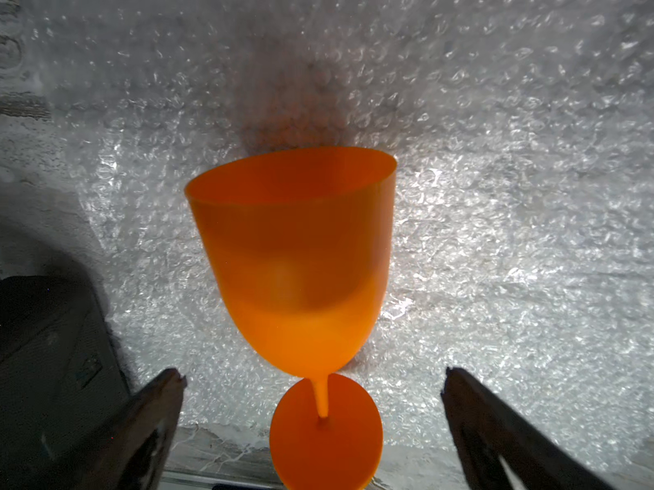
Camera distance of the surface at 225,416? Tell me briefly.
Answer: Approximately 0.262 m.
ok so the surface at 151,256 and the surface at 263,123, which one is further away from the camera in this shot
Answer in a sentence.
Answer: The surface at 151,256 is further.
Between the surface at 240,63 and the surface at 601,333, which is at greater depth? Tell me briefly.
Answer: Probably the surface at 601,333.
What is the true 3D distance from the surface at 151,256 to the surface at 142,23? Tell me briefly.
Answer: Roughly 0.131 m in a straight line.
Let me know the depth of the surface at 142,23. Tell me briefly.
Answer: Depth: 0.130 m.
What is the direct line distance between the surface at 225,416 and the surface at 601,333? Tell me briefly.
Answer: Around 0.300 m, point to point.
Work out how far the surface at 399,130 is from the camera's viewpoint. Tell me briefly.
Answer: Maybe 0.143 m.
